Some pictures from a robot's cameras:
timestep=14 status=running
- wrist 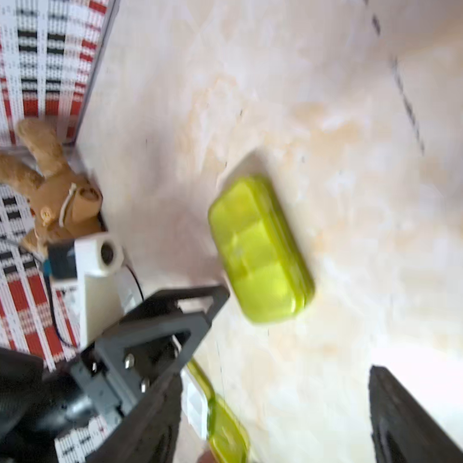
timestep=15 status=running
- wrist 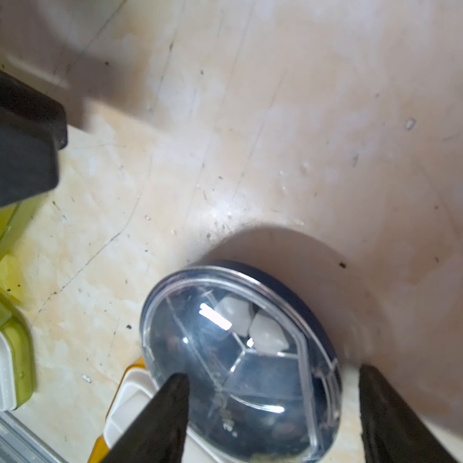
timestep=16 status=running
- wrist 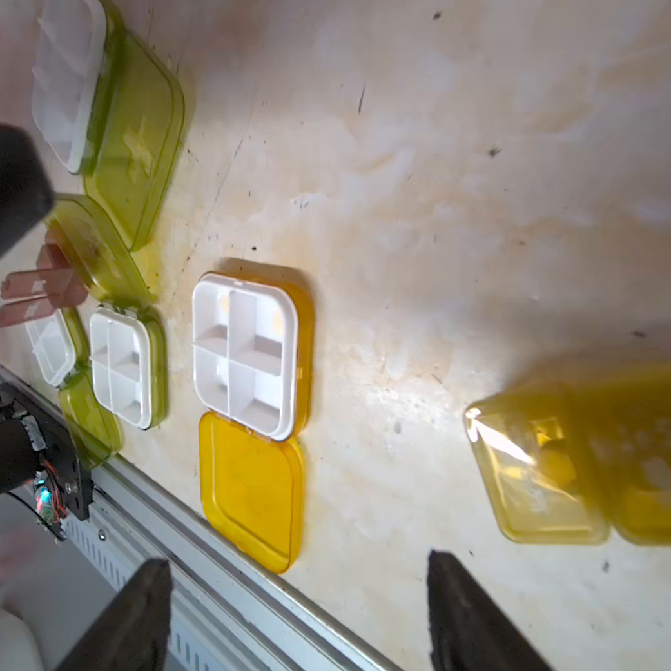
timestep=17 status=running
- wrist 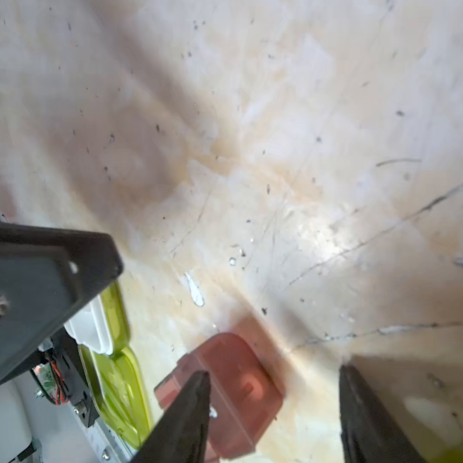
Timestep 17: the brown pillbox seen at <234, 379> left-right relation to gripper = left
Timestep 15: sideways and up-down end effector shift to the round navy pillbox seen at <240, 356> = left: 1.1 centimeters and up: 0.7 centimeters
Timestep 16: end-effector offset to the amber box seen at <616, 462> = right: 7.8 centimeters, up: 1.7 centimeters and forward: 2.1 centimeters
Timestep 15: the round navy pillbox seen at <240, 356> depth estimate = 9.9 centimeters
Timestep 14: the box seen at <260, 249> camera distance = 20.3 centimeters
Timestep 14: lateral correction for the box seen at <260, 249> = left: 0.9 centimeters
